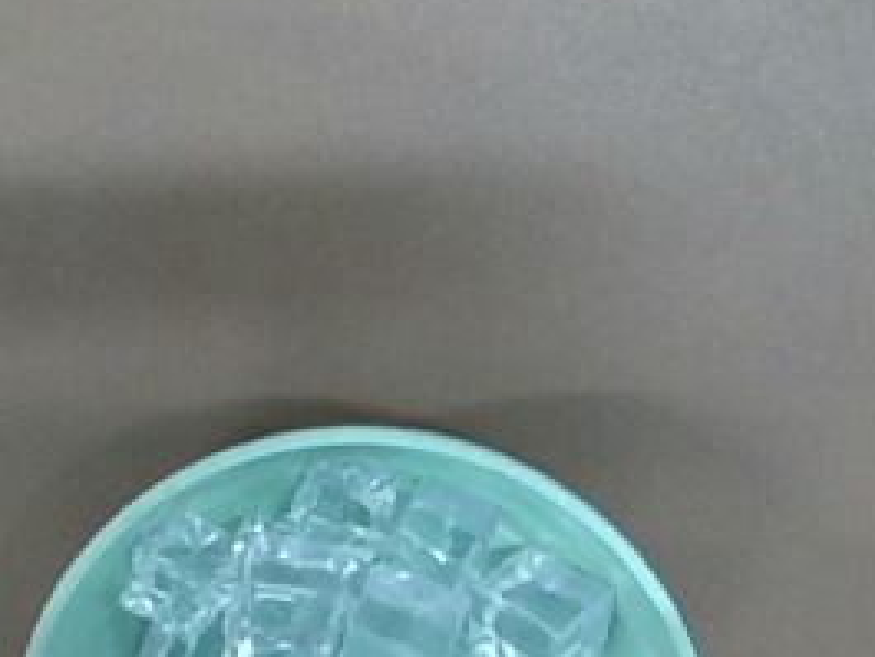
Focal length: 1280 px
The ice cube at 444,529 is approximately 19 millimetres in width.
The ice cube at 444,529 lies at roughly 265 millimetres from the camera.
